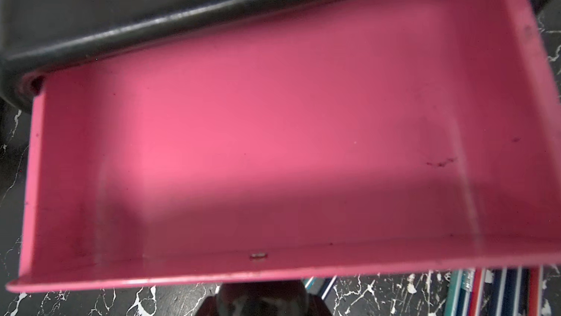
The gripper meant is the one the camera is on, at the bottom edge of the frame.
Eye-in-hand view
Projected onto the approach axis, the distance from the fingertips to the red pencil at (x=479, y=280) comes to 7.4 centimeters.
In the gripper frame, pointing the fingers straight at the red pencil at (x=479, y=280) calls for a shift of 16.5 centimeters to the right and 7.2 centimeters down.
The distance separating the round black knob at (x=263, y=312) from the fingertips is 2.3 centimeters.
